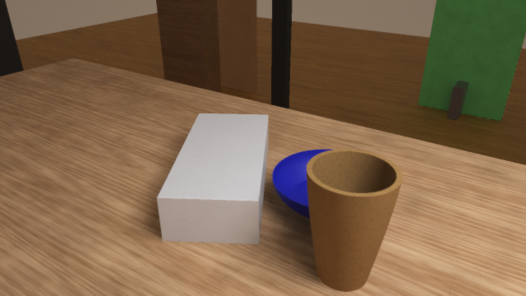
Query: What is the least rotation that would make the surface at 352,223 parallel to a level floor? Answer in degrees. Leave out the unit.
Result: 84
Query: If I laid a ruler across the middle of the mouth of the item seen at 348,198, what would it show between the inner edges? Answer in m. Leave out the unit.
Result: 0.061
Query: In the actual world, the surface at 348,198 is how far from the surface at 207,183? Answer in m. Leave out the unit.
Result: 0.151
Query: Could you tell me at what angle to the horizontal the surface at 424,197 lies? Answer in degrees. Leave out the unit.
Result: 0
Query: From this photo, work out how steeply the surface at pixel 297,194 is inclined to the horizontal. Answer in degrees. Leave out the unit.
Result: 0
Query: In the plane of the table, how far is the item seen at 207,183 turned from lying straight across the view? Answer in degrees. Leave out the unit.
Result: 87
